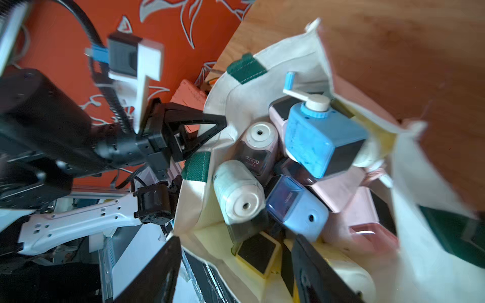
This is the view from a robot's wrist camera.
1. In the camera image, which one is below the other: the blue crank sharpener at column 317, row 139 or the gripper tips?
The gripper tips.
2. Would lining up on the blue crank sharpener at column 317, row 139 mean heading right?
yes
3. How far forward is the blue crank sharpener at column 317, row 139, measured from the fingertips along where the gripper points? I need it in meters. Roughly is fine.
0.11 m forward.
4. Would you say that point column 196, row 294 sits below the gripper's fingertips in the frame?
Yes.
